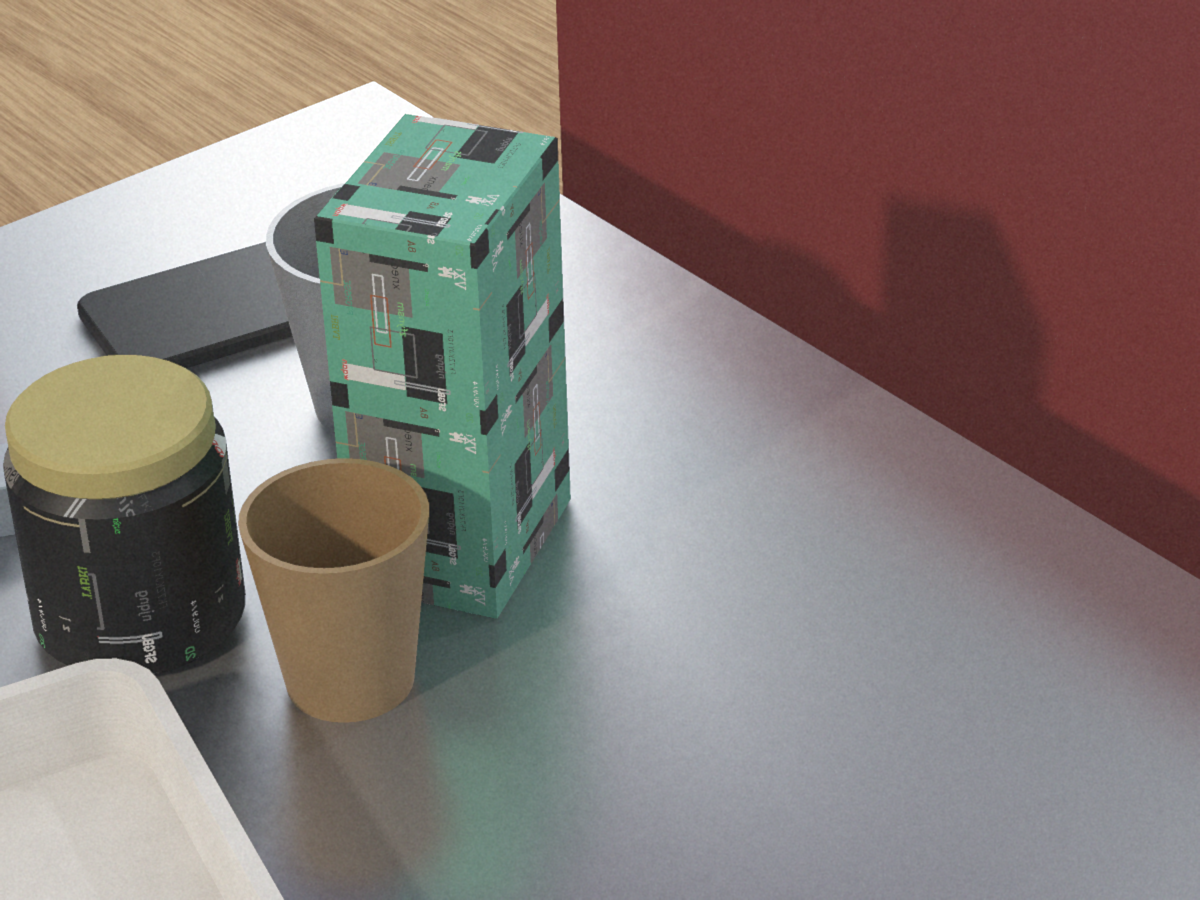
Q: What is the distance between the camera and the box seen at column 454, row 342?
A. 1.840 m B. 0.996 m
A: B
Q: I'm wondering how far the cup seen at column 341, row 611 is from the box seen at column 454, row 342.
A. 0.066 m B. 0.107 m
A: B
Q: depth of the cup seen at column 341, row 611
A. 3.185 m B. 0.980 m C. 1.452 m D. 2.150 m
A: B
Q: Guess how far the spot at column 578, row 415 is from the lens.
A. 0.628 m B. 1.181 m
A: B
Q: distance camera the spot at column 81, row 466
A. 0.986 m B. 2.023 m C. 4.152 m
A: A
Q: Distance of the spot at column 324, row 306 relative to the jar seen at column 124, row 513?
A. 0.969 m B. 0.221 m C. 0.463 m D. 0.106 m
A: D
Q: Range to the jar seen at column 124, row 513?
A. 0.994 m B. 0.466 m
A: A
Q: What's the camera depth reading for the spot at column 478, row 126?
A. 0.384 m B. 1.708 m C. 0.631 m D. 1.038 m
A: D
